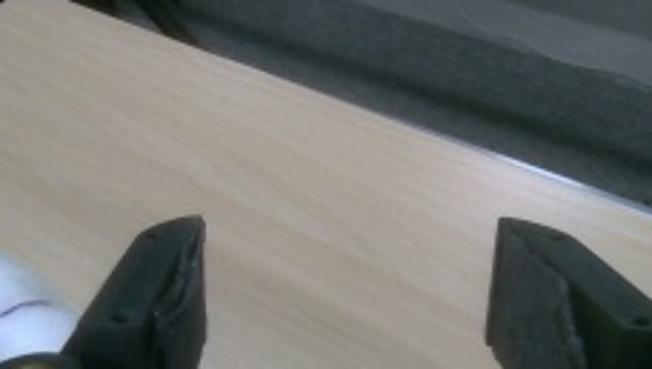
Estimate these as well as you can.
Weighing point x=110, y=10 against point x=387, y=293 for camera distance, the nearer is point x=387, y=293.
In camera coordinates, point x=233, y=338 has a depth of 0.331 m.
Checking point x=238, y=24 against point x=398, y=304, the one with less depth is point x=398, y=304.
